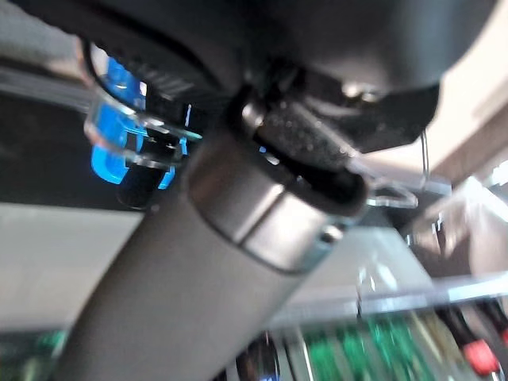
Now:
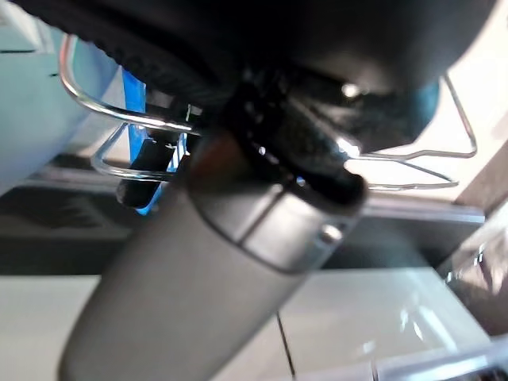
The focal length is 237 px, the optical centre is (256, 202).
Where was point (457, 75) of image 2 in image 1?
hidden
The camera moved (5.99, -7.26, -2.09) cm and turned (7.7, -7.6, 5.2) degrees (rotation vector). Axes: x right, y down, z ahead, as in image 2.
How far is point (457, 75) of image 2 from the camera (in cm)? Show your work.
In image 1: hidden, so can't triangulate
Depth ≈ 65.5 cm
